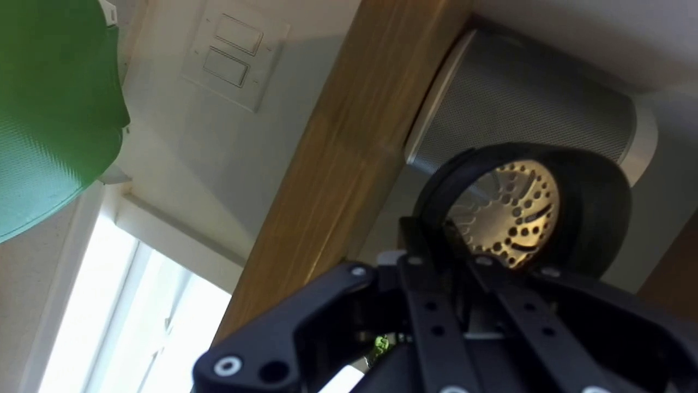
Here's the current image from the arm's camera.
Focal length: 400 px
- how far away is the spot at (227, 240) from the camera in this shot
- Maybe 0.589 m.
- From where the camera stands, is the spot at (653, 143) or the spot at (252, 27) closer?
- Pretty sure it's the spot at (653, 143).
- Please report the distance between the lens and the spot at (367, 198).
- It's roughly 0.280 m from the lens.
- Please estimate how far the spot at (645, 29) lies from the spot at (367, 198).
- That's roughly 0.203 m.
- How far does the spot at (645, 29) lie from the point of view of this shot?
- About 0.249 m from the camera.
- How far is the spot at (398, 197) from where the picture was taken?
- Estimated at 0.516 m.
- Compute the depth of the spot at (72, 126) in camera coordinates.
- 0.386 m.
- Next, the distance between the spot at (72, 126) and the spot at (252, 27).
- roughly 0.255 m
